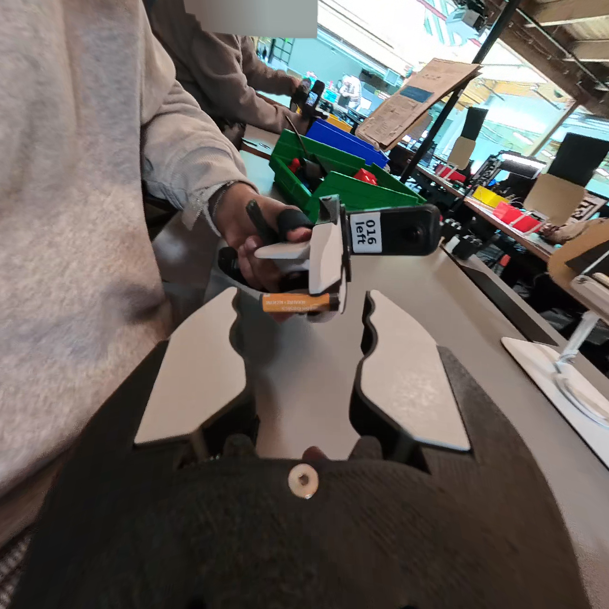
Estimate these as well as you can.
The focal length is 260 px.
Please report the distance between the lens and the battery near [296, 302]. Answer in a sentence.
The distance from the camera to the battery near [296, 302] comes out to 137 mm.
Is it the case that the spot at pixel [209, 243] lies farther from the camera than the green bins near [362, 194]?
No
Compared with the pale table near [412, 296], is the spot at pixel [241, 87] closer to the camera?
No
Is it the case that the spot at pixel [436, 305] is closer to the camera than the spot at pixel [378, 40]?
Yes
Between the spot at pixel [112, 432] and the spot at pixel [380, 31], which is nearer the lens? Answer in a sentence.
The spot at pixel [380, 31] and the spot at pixel [112, 432] differ in depth, and the closer of them is the spot at pixel [112, 432].
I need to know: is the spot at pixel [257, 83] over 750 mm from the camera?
Yes
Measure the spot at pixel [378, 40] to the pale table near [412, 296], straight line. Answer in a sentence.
The vector from the spot at pixel [378, 40] to the pale table near [412, 296] has a length of 6752 mm.
